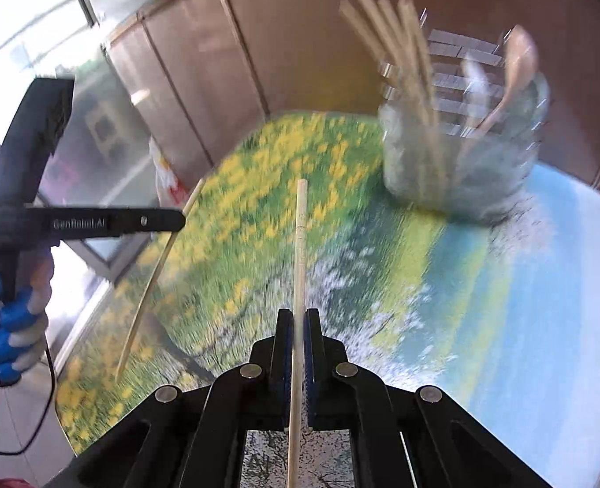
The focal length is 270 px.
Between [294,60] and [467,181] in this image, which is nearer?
[467,181]

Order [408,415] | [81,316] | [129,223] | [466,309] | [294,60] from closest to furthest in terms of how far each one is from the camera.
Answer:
[408,415]
[129,223]
[466,309]
[294,60]
[81,316]

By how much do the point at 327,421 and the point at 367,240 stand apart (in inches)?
7.76

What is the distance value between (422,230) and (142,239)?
112.6 centimetres

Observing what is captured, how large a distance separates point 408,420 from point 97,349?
0.34 m

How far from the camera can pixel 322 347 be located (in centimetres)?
9.4

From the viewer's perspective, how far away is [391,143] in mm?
210

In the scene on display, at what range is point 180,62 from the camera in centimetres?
45.0

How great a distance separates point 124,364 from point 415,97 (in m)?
0.36

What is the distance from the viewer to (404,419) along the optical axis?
0.06m

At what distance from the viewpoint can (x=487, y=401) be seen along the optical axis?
0.453 ft

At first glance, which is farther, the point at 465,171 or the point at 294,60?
the point at 294,60

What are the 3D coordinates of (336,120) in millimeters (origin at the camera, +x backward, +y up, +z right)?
(-387, 191, 56)

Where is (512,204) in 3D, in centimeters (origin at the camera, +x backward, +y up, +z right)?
(-22.7, 4.3, 23.1)

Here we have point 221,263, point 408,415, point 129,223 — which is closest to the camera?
point 408,415

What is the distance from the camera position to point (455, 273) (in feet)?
0.67

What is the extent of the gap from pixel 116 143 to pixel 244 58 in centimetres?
81.2

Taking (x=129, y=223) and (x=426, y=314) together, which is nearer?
(x=129, y=223)

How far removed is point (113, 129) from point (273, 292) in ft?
3.47

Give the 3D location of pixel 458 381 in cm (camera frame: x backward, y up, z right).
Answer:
(-15.5, -10.0, 11.6)

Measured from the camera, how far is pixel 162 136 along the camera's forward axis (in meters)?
0.76

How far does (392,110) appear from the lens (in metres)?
0.18

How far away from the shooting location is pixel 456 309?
0.19 metres
